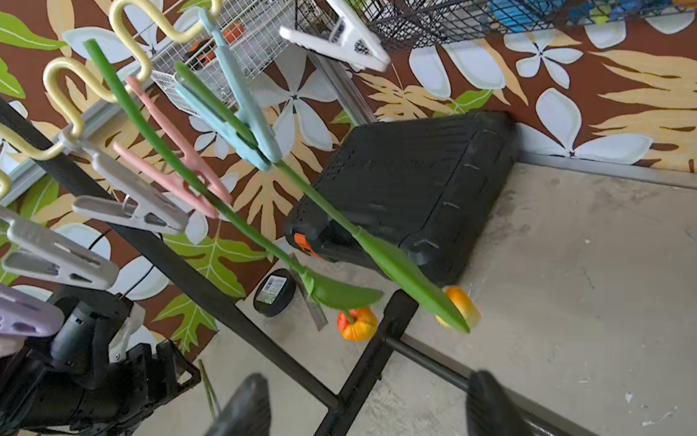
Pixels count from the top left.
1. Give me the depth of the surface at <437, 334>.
Approximately 533 millimeters.
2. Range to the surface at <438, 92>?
Approximately 706 millimeters.
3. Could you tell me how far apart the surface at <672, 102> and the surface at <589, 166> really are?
Approximately 137 millimeters.
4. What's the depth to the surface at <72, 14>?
Approximately 628 millimeters.
